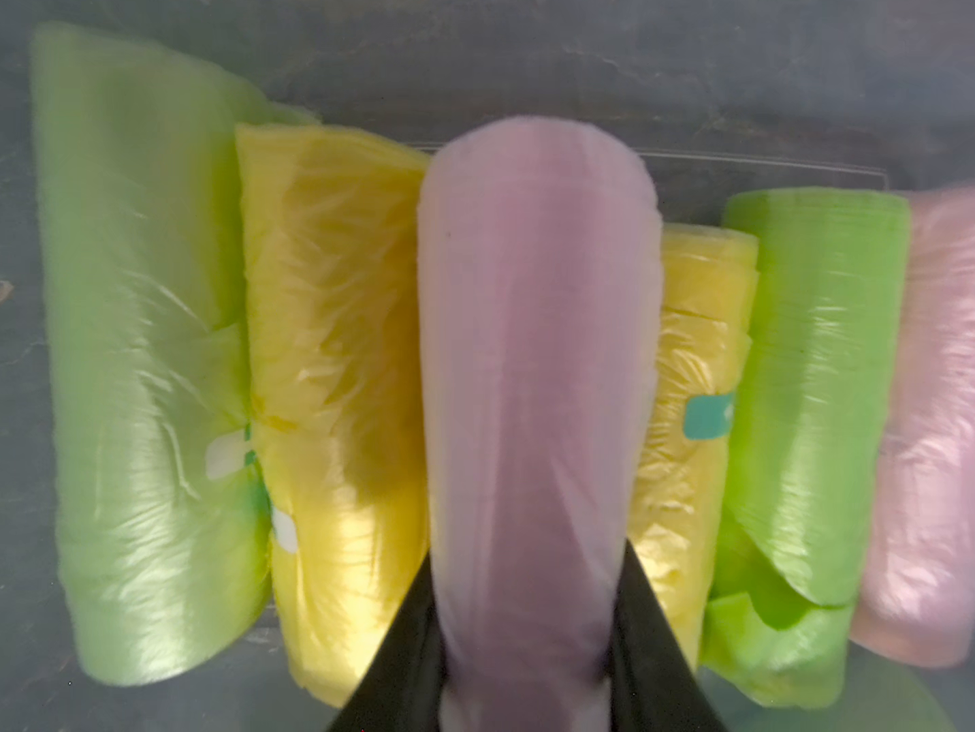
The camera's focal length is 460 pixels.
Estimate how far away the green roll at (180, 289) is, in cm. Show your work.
Actual size ≈ 13.5 cm
Edges: (168, 50), (201, 661)
Apparent size = √((201 − 168)² + (661 − 50)²) = 612 px
Depth = focal length × actual size ÷ apparent size = 460 × 13.5 ÷ 612 = 10.1 cm
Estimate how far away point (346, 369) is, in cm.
10.1
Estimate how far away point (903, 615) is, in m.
0.145
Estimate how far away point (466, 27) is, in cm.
14.3
